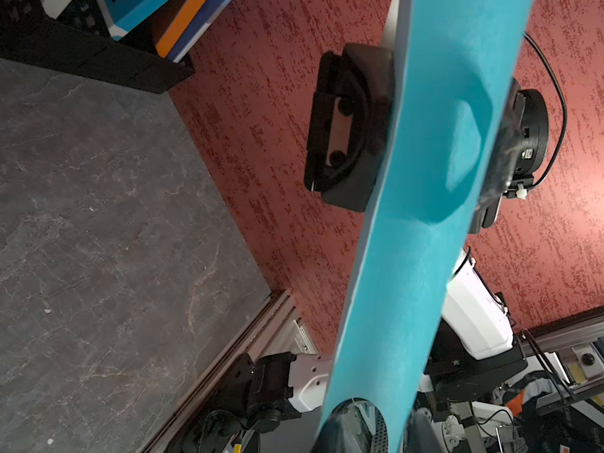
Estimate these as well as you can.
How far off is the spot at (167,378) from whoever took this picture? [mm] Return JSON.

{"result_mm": 548}

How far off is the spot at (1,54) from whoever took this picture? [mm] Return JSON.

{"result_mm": 522}

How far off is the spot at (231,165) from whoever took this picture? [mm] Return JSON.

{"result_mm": 830}

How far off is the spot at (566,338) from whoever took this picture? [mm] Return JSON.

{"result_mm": 647}

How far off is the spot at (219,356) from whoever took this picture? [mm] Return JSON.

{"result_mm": 649}

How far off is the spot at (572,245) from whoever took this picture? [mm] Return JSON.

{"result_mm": 621}

